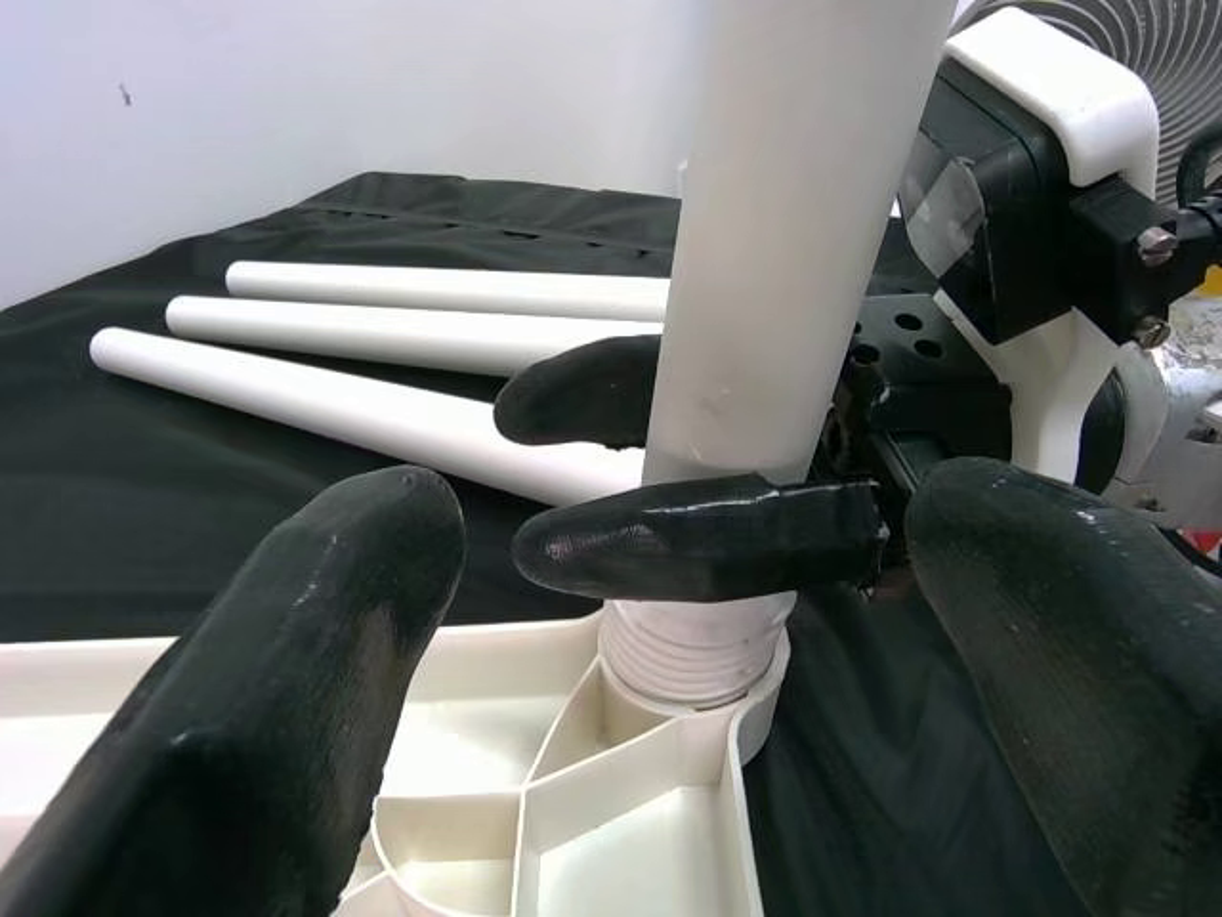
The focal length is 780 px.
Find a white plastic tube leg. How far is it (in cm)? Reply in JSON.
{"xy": [447, 434], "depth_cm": 38.4}
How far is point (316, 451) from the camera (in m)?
0.414
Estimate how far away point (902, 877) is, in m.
0.235
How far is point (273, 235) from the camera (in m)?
0.644
